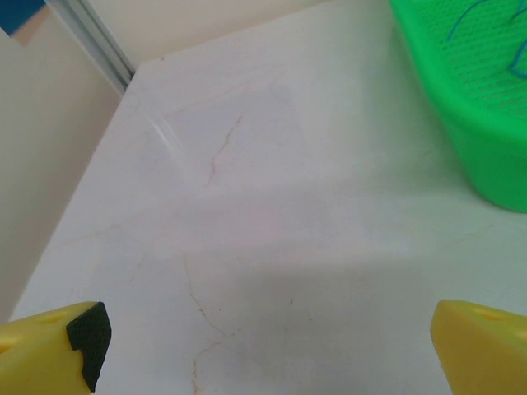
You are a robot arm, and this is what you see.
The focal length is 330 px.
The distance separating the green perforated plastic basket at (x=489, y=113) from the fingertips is 120 mm.
